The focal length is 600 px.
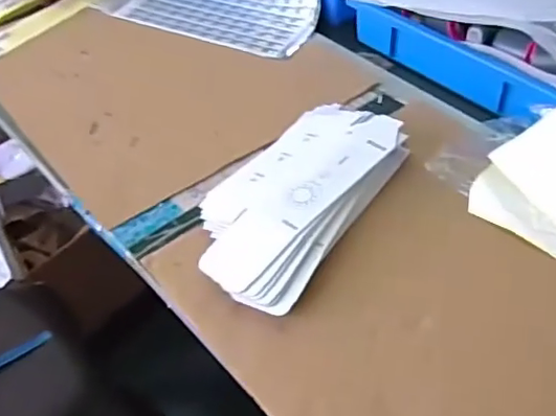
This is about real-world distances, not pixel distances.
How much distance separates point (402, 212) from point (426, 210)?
2.7 cm

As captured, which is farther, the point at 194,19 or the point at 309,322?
the point at 194,19

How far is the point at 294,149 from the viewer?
0.67 meters

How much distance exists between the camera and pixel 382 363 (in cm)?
52.2

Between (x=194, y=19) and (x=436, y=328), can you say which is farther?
(x=194, y=19)

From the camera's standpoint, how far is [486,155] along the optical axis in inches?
26.35

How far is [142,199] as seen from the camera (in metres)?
0.71

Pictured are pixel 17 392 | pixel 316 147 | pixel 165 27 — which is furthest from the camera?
pixel 165 27

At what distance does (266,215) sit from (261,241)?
3.1cm

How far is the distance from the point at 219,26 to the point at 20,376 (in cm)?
58.4

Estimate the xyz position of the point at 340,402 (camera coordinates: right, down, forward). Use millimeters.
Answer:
(53, 164, 503)

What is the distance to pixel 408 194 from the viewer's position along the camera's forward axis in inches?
25.72

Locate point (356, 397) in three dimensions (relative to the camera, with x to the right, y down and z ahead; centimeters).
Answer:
(6.6, 16.0, 50.4)

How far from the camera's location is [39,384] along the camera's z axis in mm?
812

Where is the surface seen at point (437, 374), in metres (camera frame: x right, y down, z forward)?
(0.137, 0.144, 0.510)

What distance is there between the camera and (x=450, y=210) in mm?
638

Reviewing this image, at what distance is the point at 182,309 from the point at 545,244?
1.215ft

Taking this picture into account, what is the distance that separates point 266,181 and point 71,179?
10.01 inches

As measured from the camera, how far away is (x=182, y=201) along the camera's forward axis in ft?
2.25

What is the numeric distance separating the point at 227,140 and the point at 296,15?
0.31 meters

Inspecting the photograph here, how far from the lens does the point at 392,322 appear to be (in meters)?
0.55

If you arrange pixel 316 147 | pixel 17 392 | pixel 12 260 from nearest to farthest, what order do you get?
pixel 316 147 < pixel 17 392 < pixel 12 260

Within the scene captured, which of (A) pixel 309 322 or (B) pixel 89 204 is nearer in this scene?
(A) pixel 309 322
